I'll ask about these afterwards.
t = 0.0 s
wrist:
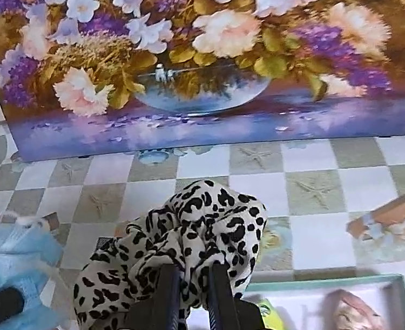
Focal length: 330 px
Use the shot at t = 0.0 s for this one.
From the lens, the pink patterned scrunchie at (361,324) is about 9.2 inches away.
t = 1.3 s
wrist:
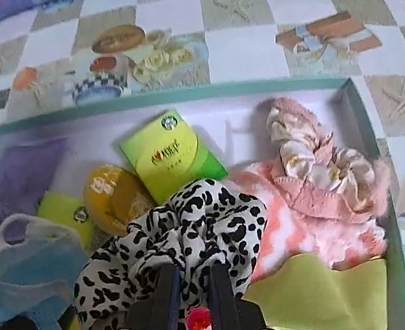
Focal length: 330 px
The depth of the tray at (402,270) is 6.5 inches.
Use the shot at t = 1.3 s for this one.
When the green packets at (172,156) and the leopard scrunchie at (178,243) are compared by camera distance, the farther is the green packets.
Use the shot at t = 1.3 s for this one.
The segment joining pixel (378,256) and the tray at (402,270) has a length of 0.8 inches.
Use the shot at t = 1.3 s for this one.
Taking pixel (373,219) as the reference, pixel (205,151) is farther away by 1.3 inches.
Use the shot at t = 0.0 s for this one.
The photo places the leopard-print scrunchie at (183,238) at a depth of 5.0 inches.
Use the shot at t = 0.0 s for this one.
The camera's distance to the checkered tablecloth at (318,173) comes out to 15.0 inches.
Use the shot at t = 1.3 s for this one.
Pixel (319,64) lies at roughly 10.4 inches from the camera.
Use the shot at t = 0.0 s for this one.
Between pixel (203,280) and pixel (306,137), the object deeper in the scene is pixel (306,137).
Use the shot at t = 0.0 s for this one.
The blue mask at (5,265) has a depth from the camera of 7.1 inches.
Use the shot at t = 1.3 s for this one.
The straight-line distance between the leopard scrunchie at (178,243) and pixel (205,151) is 3.9 inches.
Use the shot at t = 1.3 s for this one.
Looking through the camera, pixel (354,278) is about 6.5 inches away.
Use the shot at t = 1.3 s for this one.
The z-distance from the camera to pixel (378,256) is 7.1 inches.
